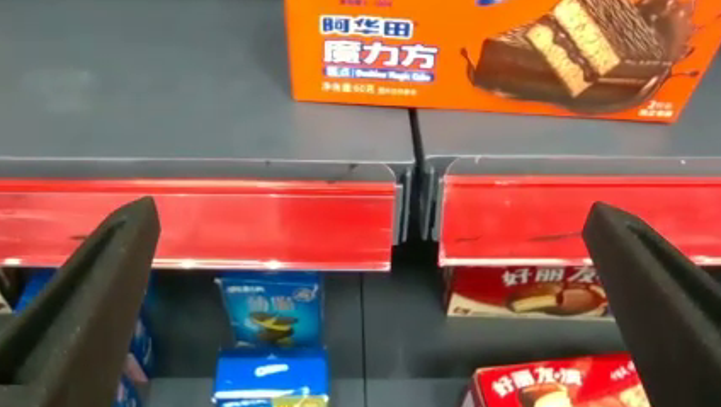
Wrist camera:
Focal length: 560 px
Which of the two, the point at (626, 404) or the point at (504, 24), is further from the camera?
The point at (626, 404)
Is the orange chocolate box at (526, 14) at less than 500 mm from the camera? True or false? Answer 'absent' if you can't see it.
True
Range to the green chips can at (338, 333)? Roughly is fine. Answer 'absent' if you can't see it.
absent
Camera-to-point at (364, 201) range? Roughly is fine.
247 mm
